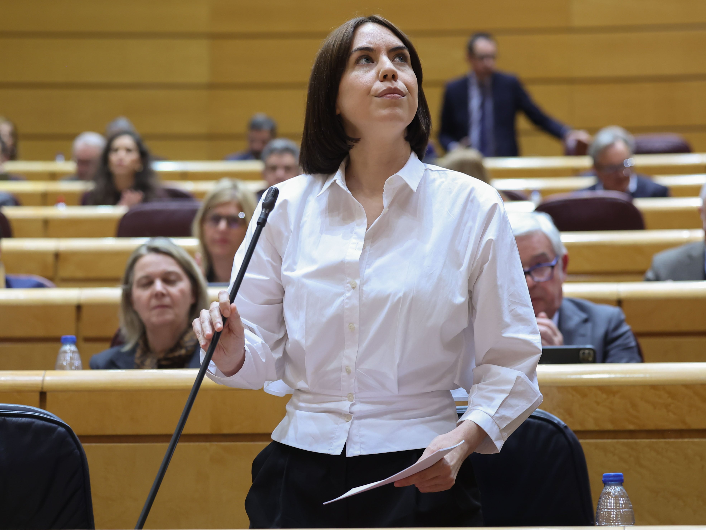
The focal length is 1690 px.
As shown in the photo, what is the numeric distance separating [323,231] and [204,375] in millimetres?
323

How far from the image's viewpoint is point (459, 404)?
333 cm

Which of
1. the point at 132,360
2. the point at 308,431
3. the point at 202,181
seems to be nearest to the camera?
the point at 308,431

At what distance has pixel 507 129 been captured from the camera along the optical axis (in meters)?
12.3

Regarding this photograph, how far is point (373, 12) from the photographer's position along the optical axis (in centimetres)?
1232

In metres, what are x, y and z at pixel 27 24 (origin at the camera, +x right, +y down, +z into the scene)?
(-2.75, -2.03, 14.25)

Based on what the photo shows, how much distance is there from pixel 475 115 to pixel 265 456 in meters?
9.86

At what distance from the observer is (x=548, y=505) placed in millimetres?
2728

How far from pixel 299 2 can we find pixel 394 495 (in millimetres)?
12205

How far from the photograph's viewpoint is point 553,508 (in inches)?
107

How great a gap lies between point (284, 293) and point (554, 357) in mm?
1449

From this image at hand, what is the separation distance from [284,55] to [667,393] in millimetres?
11310

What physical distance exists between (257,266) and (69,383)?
40.7 inches

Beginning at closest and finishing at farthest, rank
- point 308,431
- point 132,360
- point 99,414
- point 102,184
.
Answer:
point 308,431
point 99,414
point 132,360
point 102,184

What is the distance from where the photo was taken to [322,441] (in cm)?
230

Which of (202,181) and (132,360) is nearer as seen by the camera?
(132,360)

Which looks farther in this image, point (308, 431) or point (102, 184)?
point (102, 184)

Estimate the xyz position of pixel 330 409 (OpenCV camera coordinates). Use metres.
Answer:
(-0.03, 0.20, 2.33)

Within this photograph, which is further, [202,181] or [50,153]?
[50,153]

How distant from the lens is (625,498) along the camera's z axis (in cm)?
315

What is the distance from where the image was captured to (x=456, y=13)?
46.2 ft

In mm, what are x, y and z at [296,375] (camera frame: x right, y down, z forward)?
(-82, 160, 2442)

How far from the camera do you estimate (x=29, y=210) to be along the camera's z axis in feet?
27.9
